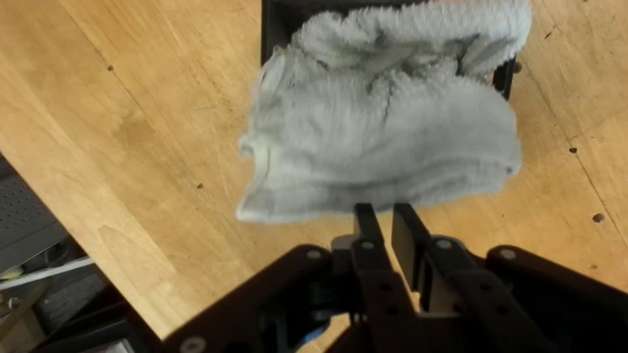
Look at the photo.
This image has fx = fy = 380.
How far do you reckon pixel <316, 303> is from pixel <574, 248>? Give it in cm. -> 34.0 cm.
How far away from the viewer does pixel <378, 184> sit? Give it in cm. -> 17.5 cm.
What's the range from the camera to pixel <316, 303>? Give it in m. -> 0.120 m.
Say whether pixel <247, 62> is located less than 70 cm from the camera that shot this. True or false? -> True.
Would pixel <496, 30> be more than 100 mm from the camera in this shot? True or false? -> True.
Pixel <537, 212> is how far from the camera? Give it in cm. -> 35.0 cm.
